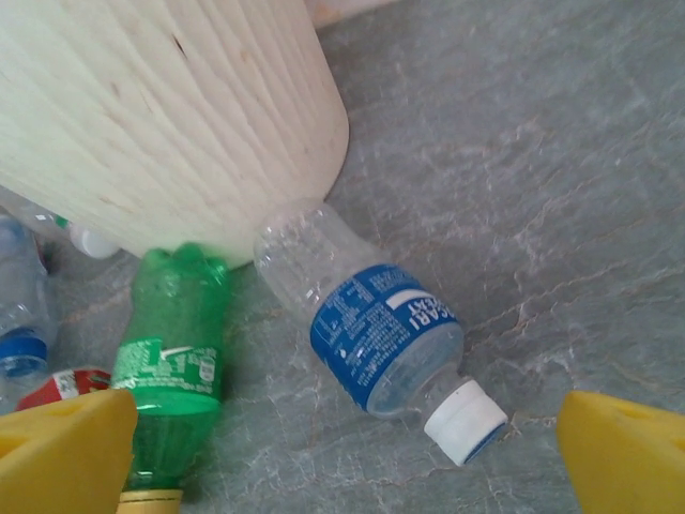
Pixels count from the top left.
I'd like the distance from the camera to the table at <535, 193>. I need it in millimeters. 256 mm
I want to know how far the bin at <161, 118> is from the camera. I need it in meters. 0.202 m
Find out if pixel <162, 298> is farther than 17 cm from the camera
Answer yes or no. Yes
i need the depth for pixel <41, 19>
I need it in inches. 6.0 in
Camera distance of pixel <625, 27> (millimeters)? 293 mm
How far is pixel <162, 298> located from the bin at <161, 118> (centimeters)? 10.8 cm
